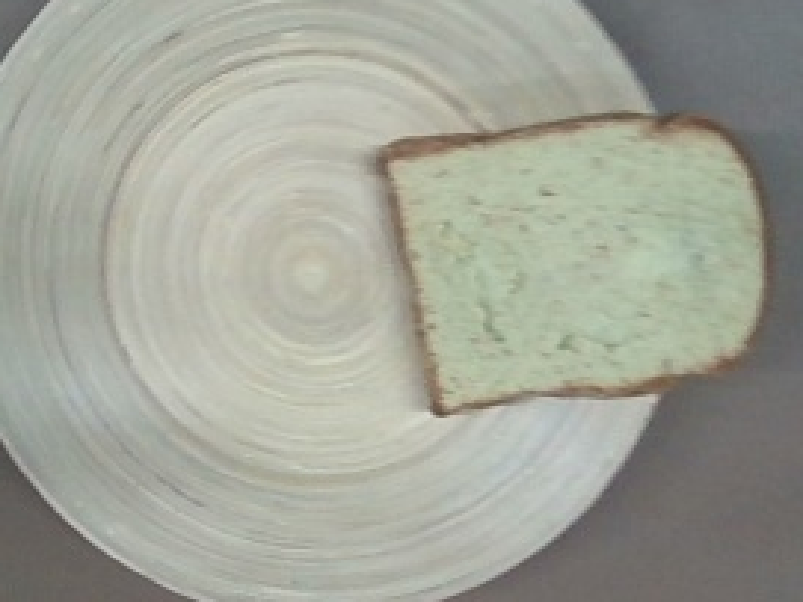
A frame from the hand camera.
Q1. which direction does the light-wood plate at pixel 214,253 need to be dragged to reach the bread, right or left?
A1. right

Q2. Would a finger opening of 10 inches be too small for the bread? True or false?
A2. false

